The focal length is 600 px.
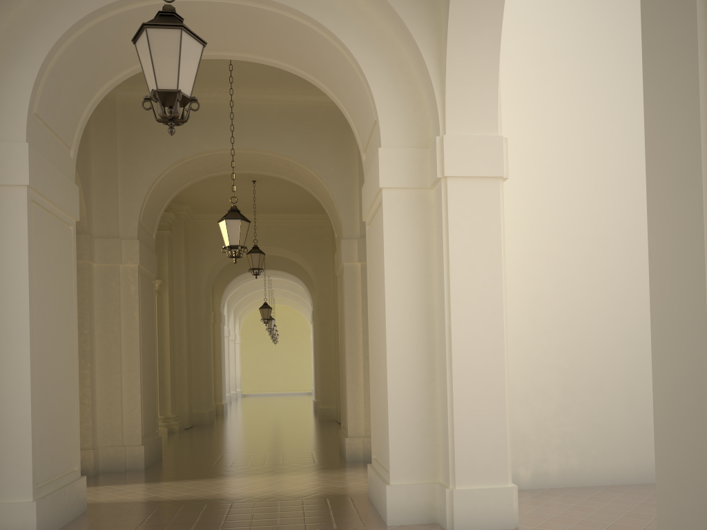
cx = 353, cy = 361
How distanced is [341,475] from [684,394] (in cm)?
735

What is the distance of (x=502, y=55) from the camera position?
318 inches

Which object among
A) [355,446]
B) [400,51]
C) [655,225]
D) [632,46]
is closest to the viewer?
[655,225]

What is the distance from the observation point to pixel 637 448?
819cm

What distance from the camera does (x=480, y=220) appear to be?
20.2ft

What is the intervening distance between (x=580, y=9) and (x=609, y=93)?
120 centimetres

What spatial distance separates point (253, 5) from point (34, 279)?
12.2 feet

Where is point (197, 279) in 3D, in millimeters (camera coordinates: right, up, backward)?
(-4883, 2560, -18965)

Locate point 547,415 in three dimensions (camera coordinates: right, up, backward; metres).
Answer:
(2.58, -0.72, -8.06)

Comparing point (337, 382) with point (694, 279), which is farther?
point (337, 382)

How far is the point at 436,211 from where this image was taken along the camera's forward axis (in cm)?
639

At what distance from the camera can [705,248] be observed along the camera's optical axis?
2.31m

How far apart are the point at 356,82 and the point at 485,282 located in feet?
9.03

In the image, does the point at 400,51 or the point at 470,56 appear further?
the point at 400,51

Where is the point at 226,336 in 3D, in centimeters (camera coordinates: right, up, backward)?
(-678, 134, -3236)

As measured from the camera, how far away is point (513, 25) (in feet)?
26.5

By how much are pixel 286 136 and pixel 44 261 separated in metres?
5.69

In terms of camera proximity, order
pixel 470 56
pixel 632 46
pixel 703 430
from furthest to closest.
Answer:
1. pixel 632 46
2. pixel 470 56
3. pixel 703 430

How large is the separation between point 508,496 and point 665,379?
12.3 feet

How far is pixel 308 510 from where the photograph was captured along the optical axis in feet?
23.4

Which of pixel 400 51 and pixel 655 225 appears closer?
pixel 655 225

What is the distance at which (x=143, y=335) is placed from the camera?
1080 cm

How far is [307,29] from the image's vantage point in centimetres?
664
